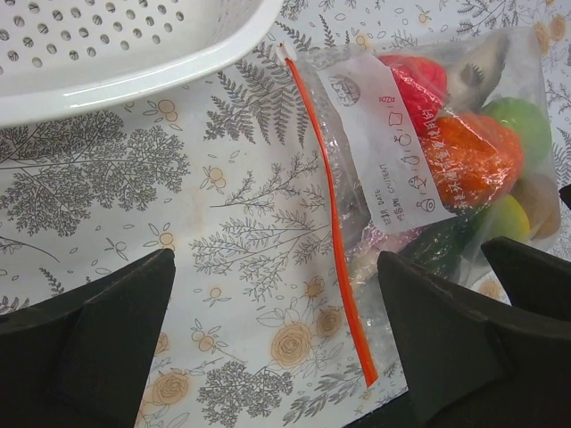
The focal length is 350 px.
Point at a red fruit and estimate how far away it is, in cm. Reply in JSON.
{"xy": [421, 79], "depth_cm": 25.2}
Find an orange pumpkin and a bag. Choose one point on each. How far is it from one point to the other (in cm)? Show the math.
Orange pumpkin: at (475, 155), depth ~ 25.2 cm
Bag: at (433, 133), depth ~ 25.7 cm
Difference across the image ~ 3.4 cm
Depth difference = 25.7 - 25.2 = 0.5 cm
Total distance = sqrt(difference across the image**2 + depth difference**2) = sqrt(3.4**2 + 0.5**2) = 3.4 cm
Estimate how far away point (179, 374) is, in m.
0.274
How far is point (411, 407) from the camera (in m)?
0.380
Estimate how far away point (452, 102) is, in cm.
26.2
